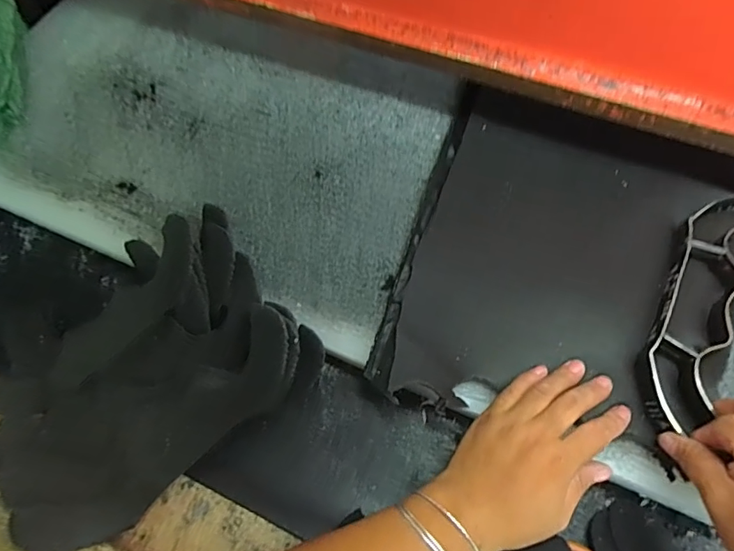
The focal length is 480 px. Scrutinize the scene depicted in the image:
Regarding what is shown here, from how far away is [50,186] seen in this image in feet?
1.745

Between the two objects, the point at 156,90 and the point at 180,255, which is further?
the point at 156,90

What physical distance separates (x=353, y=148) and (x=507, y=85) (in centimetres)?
17.0

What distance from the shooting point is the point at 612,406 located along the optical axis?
14.37 inches

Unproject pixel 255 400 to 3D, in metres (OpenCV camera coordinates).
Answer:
(-0.094, 0.108, 0.430)

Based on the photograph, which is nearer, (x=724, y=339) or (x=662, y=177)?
(x=724, y=339)

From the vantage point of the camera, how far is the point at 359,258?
1.505 feet

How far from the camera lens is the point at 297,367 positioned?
1.392 feet

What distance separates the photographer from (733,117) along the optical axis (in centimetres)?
36.4

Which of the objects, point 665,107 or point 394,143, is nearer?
point 665,107

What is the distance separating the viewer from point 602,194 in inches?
18.03

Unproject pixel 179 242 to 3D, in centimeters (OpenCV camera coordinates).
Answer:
(-16.4, -3.0, 44.1)

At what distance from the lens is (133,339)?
1.453 ft

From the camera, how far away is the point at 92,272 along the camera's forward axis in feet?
1.732

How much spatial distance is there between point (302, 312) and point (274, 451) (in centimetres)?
12.0

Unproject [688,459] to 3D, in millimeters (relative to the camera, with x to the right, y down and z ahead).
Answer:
(223, 127, 314)

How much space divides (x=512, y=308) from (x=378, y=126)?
0.242 m

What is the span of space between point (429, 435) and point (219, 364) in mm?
195

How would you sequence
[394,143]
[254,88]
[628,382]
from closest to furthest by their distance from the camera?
[628,382] < [394,143] < [254,88]

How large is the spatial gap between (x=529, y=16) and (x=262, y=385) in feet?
1.284

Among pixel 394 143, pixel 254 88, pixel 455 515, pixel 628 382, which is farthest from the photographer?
pixel 254 88

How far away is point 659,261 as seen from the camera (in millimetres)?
412

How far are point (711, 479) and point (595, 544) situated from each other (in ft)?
0.376
